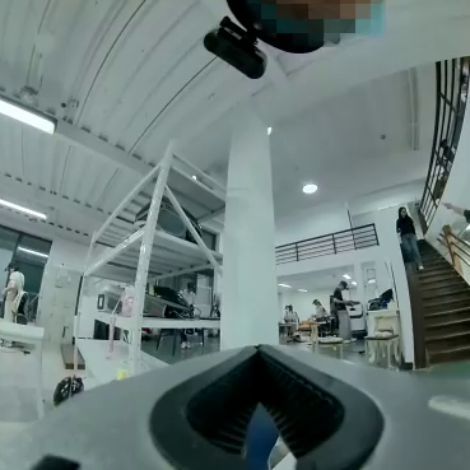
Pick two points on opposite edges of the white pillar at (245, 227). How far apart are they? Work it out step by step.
Actual size ≈ 29.7 cm
Edges: (224, 227), (274, 227)
Size in pixels = 274 - 224 = 50 px
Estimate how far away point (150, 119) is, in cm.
176.4
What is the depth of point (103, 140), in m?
1.96
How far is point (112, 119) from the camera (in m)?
1.67
